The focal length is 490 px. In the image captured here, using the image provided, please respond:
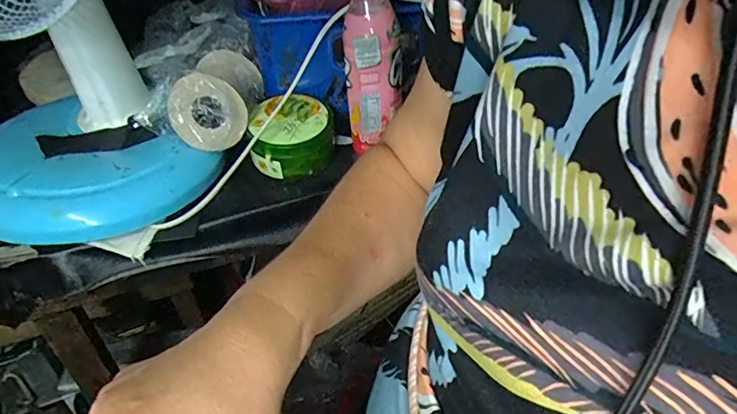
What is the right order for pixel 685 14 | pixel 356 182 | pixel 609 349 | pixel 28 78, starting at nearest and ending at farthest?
pixel 685 14 < pixel 609 349 < pixel 356 182 < pixel 28 78

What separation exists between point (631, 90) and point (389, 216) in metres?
0.17

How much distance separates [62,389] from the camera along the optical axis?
0.75 metres

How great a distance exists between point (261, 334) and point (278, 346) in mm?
10

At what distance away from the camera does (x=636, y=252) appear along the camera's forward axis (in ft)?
0.53

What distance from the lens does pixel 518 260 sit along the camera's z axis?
0.19m

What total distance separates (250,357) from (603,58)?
0.592 feet

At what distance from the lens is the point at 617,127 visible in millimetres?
170

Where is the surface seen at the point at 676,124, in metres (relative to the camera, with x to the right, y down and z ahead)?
(0.095, -0.025, 0.154)

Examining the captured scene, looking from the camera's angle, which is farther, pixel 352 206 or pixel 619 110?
pixel 352 206

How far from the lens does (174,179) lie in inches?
20.55

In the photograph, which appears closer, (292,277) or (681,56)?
(681,56)

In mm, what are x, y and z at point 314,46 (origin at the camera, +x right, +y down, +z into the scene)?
(-59, -173, 536)

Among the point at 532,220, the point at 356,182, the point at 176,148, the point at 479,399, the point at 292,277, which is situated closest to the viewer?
the point at 532,220

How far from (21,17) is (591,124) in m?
0.46

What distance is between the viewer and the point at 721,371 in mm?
148

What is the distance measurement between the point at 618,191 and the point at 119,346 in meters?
0.89

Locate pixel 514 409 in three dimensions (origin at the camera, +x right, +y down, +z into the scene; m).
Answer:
(0.062, 0.087, 0.205)

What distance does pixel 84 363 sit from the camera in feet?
2.02

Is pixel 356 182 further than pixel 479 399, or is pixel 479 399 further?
pixel 356 182

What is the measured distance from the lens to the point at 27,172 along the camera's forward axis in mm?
508

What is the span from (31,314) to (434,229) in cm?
52.2

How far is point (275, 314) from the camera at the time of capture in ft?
0.74
